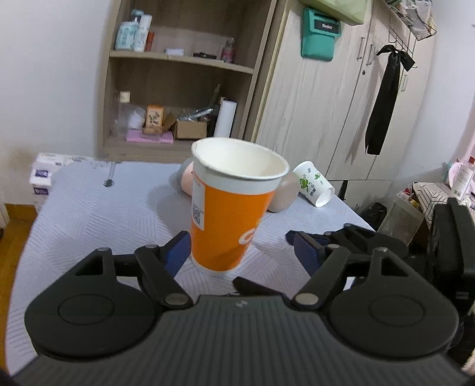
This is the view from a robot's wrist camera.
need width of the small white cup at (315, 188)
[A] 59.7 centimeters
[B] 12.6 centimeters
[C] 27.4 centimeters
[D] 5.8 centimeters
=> D
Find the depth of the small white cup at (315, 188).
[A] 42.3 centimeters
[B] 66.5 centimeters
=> A
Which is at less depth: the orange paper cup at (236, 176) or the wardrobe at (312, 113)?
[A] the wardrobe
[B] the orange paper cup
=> B
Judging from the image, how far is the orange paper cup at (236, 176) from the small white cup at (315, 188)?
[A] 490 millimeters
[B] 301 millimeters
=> B
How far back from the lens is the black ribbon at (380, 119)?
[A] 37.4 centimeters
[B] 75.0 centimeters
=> B
